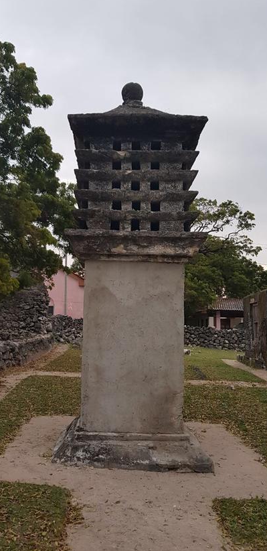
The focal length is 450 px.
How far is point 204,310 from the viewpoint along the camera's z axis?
32.3m

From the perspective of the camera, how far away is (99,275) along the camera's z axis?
5501 millimetres

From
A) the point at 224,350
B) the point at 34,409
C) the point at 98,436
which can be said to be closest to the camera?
the point at 98,436

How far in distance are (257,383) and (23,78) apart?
34.2 feet

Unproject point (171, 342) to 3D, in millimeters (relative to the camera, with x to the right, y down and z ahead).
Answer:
(460, 801, 5422)

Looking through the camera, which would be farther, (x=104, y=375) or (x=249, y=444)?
(x=249, y=444)

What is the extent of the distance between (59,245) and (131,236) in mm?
9003

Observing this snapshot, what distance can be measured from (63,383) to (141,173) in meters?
7.60

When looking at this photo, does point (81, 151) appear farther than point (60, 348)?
No

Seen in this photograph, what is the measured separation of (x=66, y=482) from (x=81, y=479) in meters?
0.16

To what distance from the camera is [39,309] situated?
23.2 metres

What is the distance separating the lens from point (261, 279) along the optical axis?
33.5m

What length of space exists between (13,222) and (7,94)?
3.29 metres

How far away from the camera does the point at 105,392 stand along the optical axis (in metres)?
5.38

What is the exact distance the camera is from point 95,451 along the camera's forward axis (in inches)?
201

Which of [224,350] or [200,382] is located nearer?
[200,382]

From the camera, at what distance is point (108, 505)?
4.15m

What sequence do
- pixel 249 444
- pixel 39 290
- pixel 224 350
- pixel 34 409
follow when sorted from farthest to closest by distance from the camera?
pixel 224 350 > pixel 39 290 > pixel 34 409 > pixel 249 444

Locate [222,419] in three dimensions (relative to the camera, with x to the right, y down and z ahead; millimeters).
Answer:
(1588, 2571, 8060)

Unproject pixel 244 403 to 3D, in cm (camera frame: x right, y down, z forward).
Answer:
(241, 276, 978)

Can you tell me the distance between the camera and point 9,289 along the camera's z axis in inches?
388

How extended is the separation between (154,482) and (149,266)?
240 cm

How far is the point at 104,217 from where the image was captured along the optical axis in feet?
18.4
